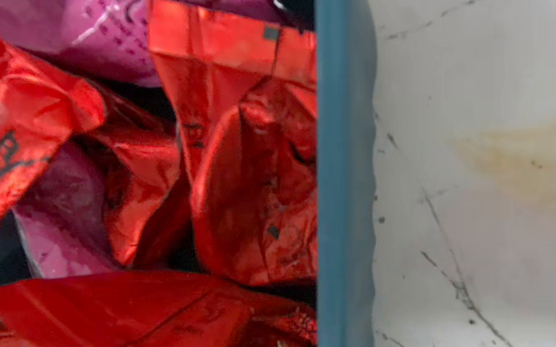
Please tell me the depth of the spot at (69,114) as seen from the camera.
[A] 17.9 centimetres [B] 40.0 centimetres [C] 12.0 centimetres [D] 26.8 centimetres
[C]
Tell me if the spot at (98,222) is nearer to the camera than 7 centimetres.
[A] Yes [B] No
[B]
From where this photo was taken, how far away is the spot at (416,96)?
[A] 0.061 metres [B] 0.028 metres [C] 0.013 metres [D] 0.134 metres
[D]
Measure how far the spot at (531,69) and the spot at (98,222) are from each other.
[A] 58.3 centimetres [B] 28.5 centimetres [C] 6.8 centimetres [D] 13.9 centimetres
[D]
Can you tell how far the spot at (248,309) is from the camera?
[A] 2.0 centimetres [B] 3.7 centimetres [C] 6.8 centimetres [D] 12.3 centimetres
[D]
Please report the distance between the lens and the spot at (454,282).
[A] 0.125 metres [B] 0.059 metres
[A]
